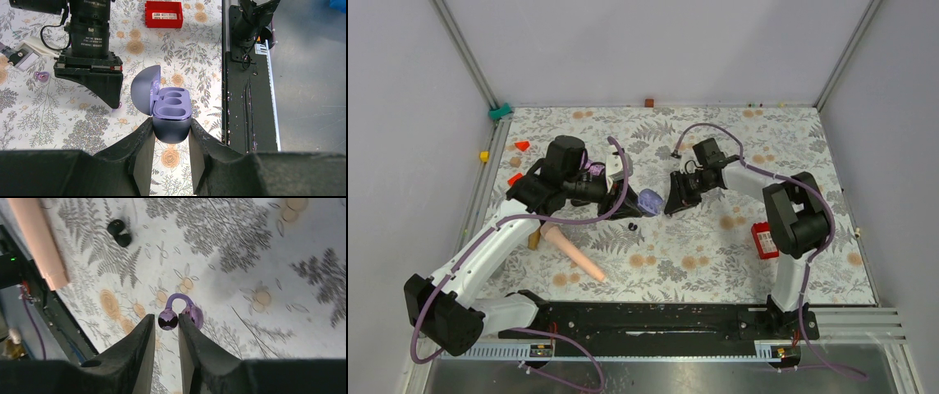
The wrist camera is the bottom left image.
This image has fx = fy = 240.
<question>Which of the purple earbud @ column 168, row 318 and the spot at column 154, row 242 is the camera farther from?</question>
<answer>the spot at column 154, row 242</answer>
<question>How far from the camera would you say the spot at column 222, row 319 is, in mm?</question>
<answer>183 mm</answer>
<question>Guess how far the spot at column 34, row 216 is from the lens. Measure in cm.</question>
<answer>31 cm</answer>
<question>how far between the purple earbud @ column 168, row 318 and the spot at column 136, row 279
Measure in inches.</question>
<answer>4 in</answer>
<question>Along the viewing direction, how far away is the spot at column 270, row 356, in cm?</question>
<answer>17 cm</answer>
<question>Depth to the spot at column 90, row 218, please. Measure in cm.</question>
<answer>25 cm</answer>
